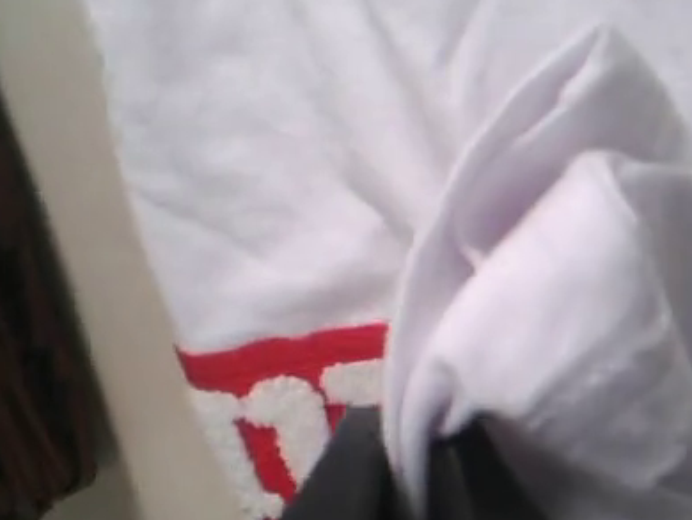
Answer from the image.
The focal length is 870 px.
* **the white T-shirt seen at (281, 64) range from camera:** 9.1 inches
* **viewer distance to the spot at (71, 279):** 13.2 inches
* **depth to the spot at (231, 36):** 9.4 inches
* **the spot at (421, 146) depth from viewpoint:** 8.1 inches
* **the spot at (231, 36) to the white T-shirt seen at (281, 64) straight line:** 0.7 inches
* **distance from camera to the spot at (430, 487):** 3.7 inches
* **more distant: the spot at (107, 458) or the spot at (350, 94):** the spot at (107, 458)
